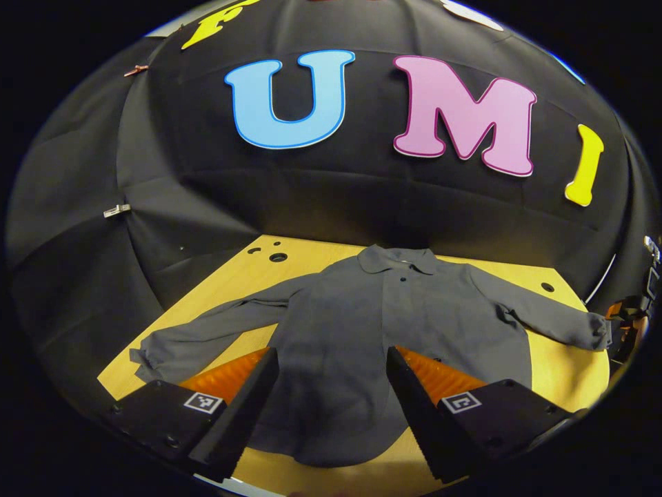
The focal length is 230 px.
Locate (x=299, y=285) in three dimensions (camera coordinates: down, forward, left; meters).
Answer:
(0.096, 0.499, 0.072)

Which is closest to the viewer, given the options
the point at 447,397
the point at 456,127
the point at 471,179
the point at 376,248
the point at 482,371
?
the point at 447,397

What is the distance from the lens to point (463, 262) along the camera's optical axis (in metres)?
0.581

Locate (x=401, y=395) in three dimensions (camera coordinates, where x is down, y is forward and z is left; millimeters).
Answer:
(104, 104, -44)

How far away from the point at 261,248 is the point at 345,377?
561mm

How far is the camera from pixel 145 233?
59.2 cm

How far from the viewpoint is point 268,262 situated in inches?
24.82

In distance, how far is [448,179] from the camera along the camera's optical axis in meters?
0.450

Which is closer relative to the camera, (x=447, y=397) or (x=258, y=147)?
(x=447, y=397)

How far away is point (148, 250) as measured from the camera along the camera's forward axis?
23.86 inches

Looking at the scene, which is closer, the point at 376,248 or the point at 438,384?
the point at 438,384

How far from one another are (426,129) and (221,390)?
55.0cm

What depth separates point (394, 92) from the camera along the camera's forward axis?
13.70 inches

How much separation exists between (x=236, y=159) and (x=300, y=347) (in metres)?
0.566

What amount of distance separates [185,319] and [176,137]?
647mm

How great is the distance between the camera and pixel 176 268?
2.277 feet

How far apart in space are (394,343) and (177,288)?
79.6 cm

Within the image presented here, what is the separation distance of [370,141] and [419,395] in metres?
0.509

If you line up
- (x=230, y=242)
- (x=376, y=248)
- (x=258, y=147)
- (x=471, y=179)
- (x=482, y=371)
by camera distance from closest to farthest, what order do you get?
1. (x=482, y=371)
2. (x=471, y=179)
3. (x=258, y=147)
4. (x=376, y=248)
5. (x=230, y=242)

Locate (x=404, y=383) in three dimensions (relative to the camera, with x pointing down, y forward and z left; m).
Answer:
(0.094, 0.106, -0.045)

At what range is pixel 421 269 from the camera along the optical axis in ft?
1.814

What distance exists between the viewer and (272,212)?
0.667m

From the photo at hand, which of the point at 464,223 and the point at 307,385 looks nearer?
the point at 307,385
